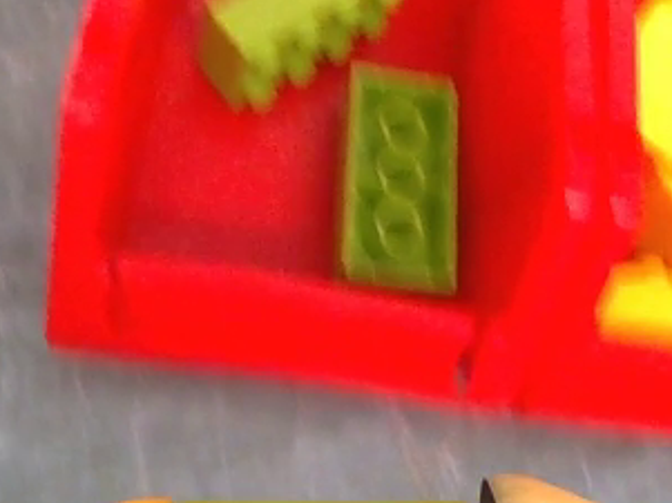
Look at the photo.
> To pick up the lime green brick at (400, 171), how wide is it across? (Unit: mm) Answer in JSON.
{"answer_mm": 33}
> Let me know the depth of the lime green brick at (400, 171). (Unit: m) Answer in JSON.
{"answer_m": 0.256}
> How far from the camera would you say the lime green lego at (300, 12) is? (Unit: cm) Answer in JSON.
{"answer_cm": 25.6}
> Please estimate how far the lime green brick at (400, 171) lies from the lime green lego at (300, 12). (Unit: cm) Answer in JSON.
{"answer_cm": 5.5}
